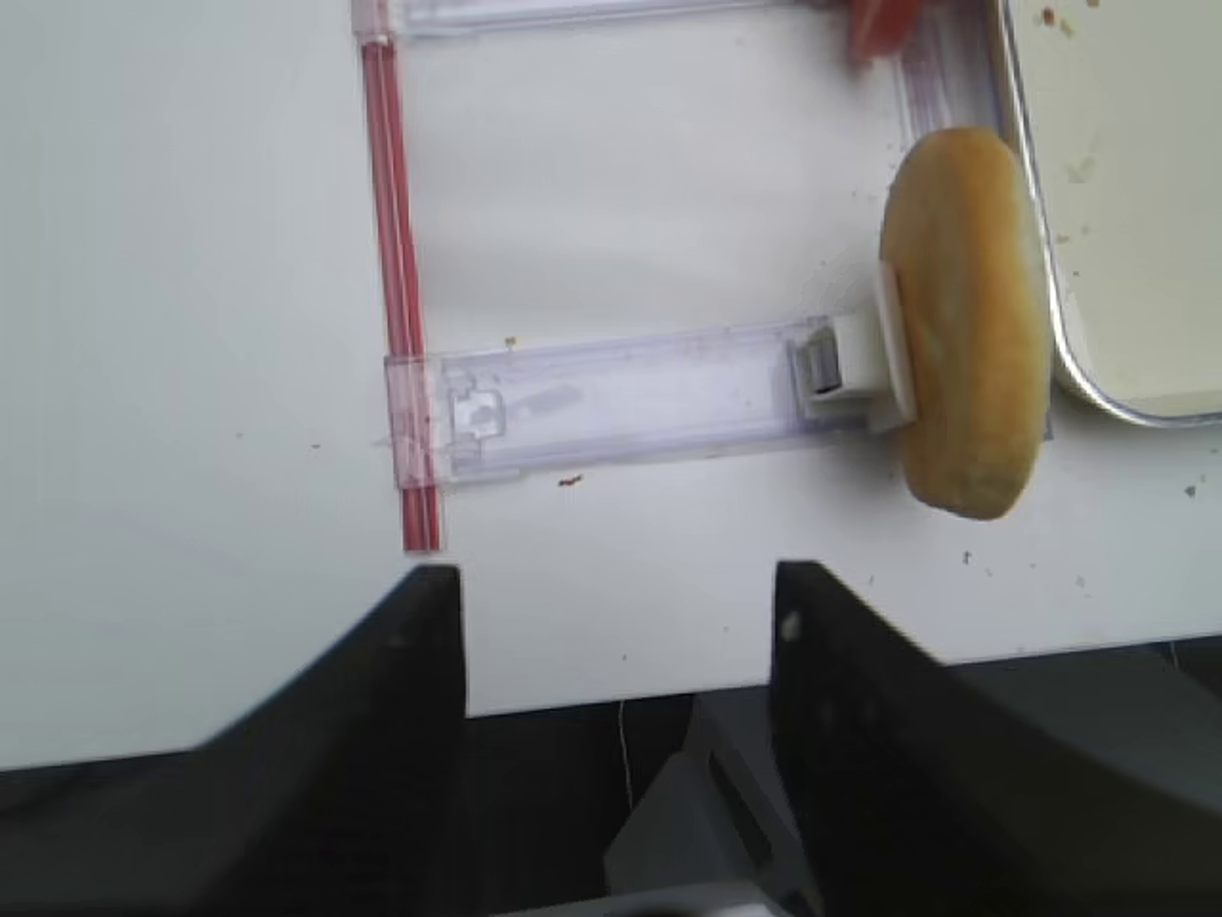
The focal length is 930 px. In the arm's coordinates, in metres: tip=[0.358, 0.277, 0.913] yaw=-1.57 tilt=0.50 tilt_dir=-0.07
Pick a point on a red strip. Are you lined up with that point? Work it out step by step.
Red strip: at (394, 289)
Where the gripper would land: (592, 572)
Offset right in the image ≈ -0.060 m
Offset up in the image ≈ 0.085 m
Image right, in the arm's axes = (cos(yaw), sin(yaw)) = (cos(-1.57), sin(-1.57)) = (0.001, -1.000)
Image up, in the arm's axes = (-sin(yaw), cos(yaw)) = (1.000, 0.001)
Move = offset right × image right + offset up × image up = -0.060 × (0.001, -1.000) + 0.085 × (1.000, 0.001) = (0.085, 0.060) m
New position = tip + move = (0.358, 0.277) + (0.085, 0.060) = (0.443, 0.337) m
Distance to move = √(0.085² + 0.060²) = 0.104 m
Lined up (within 0.02 m)? 0.104 ≥ 0.02, so no
